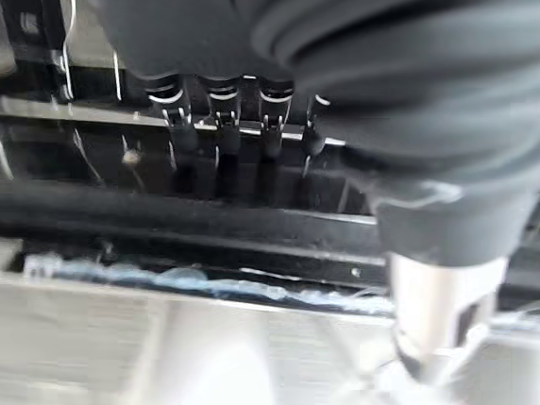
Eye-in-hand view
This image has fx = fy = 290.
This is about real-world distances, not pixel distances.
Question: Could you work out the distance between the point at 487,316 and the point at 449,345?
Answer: 1.2 centimetres.

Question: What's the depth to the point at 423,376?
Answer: 8.7 centimetres.

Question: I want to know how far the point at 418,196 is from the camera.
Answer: 5.9 centimetres.

